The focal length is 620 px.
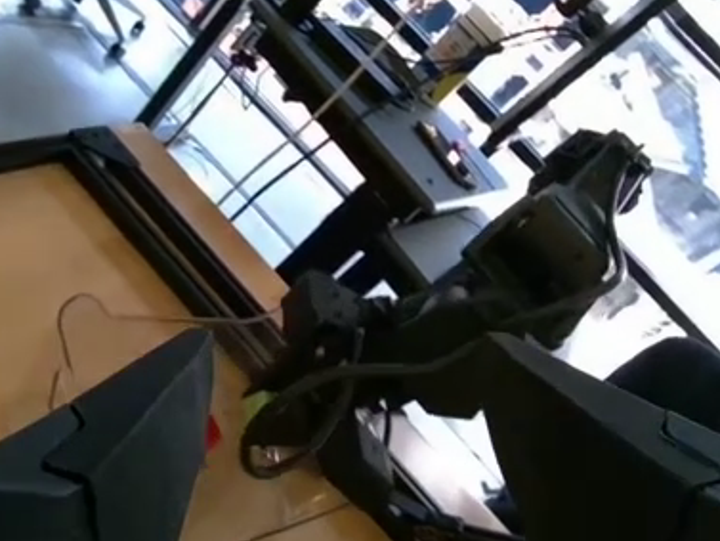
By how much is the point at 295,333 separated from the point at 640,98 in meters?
3.084

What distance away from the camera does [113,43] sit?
8.849ft

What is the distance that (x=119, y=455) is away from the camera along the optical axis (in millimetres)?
63

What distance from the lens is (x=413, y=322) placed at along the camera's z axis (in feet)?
1.247

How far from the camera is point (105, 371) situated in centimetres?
48.0

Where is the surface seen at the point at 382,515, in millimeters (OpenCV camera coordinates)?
(20, 235, 609)

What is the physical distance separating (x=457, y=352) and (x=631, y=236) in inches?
124.47

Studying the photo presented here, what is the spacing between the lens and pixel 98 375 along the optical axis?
472mm

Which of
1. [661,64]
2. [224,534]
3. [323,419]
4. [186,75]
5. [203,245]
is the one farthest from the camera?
[661,64]

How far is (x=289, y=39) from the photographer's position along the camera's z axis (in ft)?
3.152

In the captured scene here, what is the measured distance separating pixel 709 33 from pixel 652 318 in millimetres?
1367

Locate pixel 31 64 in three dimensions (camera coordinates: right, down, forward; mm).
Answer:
(-1229, -772, 2152)

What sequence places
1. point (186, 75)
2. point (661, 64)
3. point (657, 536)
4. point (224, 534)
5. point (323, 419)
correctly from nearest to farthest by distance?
point (657, 536)
point (323, 419)
point (224, 534)
point (186, 75)
point (661, 64)

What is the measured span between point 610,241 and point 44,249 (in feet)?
1.458

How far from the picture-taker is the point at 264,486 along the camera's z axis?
20.94 inches

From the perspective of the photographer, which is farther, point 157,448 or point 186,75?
point 186,75

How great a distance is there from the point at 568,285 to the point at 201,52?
196.9 cm

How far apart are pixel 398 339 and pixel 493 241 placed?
8.9 centimetres

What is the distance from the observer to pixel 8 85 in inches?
78.20

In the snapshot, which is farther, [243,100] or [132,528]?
[243,100]

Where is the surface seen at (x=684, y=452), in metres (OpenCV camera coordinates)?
(0.033, 0.019, 0.069)

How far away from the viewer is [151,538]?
0.075 metres

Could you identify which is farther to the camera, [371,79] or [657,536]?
[371,79]
